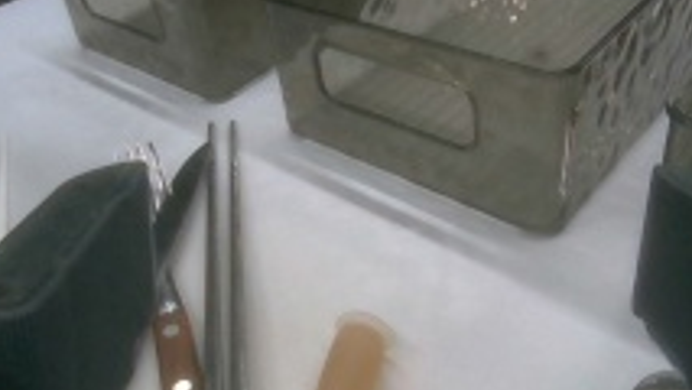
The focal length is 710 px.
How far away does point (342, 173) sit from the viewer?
0.332m

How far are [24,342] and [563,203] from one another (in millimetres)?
239

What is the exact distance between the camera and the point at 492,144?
10.69 inches

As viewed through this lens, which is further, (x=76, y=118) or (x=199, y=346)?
(x=76, y=118)

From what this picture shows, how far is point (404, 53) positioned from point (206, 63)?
0.479ft

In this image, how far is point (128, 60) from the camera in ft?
1.429

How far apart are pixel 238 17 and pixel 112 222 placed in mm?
312

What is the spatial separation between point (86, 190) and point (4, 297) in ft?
0.080

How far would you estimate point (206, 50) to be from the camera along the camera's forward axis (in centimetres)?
37.5

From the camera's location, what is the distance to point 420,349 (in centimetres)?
25.0

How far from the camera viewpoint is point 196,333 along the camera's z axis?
268mm

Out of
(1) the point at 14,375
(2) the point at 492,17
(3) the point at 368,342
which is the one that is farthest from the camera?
(2) the point at 492,17

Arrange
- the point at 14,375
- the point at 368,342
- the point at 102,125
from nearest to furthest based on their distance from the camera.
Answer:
the point at 14,375 → the point at 368,342 → the point at 102,125

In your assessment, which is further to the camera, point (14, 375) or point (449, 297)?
point (449, 297)

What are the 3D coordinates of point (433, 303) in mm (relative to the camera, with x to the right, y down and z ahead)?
(32, 40, 266)

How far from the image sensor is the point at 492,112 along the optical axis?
0.859ft

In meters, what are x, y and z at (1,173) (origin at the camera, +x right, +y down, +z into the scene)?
(-0.180, -0.011, 0.363)

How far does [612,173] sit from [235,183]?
0.169 m

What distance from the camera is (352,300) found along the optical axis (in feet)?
0.890

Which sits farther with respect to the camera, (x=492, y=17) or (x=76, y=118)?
(x=492, y=17)

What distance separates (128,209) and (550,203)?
212 millimetres

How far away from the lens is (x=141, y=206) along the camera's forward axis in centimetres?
9.5

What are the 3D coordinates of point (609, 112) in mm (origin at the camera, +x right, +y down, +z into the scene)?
(103, -33, 278)
